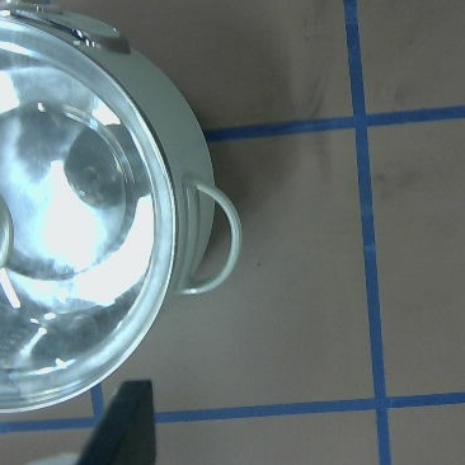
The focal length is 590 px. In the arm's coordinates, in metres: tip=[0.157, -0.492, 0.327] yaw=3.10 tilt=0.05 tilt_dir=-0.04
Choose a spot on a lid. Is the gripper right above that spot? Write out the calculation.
Lid: at (26, 202)
Going straight down, the gripper lands at: (320, 204)
Offset right in the picture ≈ -0.197 m
Offset up in the picture ≈ 0.018 m
Picture right, in the arm's axes = (cos(yaw), sin(yaw)) = (cos(3.10), sin(3.10)) = (-0.999, 0.042)
Picture up, in the arm's axes = (-sin(yaw), cos(yaw)) = (-0.042, -0.999)
Move = offset right × picture right + offset up × picture up = -0.197 × (-0.999, 0.042) + 0.018 × (-0.042, -0.999) = (0.196, -0.026) m
Target = tip + move = (0.157, -0.492) + (0.196, -0.026) = (0.353, -0.518) m
Length of the move = √(0.196² + (-0.026)²) = 0.198 m
Lined up (within 0.02 m)? 0.198 ≥ 0.02, so no
